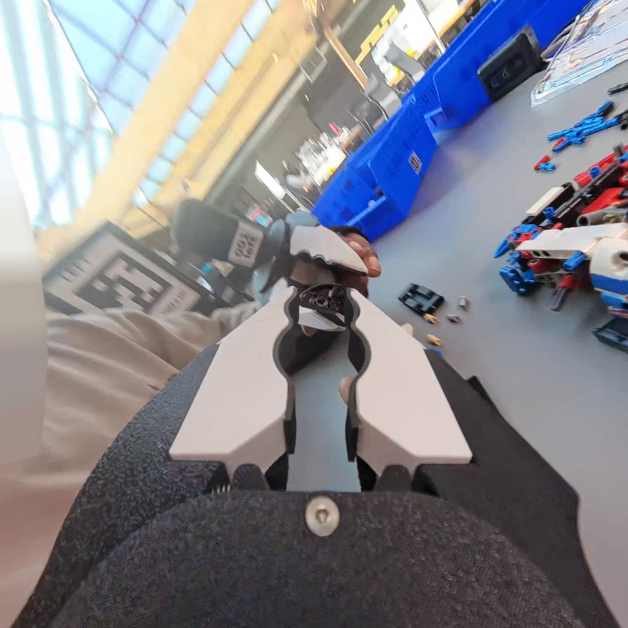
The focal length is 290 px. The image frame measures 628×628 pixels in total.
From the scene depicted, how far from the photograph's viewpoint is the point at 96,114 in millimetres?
4780

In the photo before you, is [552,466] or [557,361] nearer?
[552,466]

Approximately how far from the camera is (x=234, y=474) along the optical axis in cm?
6.1

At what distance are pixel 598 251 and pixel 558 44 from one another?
1.700ft

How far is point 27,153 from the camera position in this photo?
4539 millimetres

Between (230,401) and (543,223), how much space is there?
0.824 feet

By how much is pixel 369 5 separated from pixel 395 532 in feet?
21.65

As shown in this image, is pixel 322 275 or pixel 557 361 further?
pixel 322 275

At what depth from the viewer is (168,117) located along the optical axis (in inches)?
176.87

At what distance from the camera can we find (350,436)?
0.22m

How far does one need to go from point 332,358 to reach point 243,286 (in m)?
1.92

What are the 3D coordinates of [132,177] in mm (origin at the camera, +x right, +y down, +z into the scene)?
(-2954, -2218, 4781)

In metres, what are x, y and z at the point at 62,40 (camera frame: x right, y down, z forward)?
(-3.562, -3.871, 4.222)

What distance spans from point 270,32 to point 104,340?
21.653ft

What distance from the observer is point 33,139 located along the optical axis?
454.7 cm

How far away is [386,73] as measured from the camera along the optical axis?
3.93 m

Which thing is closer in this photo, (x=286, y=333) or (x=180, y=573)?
(x=180, y=573)

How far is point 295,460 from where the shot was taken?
27.5 centimetres

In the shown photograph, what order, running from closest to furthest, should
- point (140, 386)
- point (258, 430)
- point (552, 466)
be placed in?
point (258, 430), point (552, 466), point (140, 386)

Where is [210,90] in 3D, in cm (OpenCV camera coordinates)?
(-178.4, -386.3, 506.0)

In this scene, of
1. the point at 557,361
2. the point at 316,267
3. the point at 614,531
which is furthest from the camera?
the point at 316,267

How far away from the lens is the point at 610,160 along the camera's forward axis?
180mm

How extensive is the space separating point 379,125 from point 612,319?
570.0 cm
